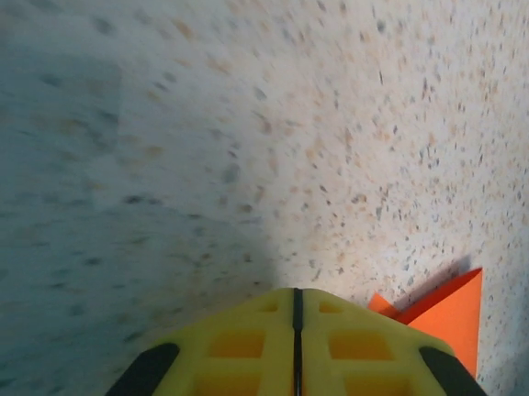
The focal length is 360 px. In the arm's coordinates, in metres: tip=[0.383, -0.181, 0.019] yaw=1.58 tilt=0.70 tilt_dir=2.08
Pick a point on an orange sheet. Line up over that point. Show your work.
Orange sheet: pixel (447, 313)
Going straight down, the gripper lands at: (281, 294)
Error right in the image ~ 0.077 m
Error up in the image ~ -0.029 m
Image right, in the arm's axes = (cos(yaw), sin(yaw)) = (cos(1.58), sin(1.58)) = (-0.009, 1.000)
Image up, in the arm's axes = (-sin(yaw), cos(yaw)) = (-1.000, -0.009)
Move = error right * image right + error up * image up = 0.077 * (-0.009, 1.000) + (-0.029) * (-1.000, -0.009) = (0.028, 0.077) m
Goal = tip + move = (0.383, -0.181) + (0.028, 0.077) = (0.411, -0.104) m
Distance to move = sqrt(0.028**2 + 0.077**2) = 0.082 m
Lined up to begin with (within 0.02 m)? 0.082 >= 0.02, so no
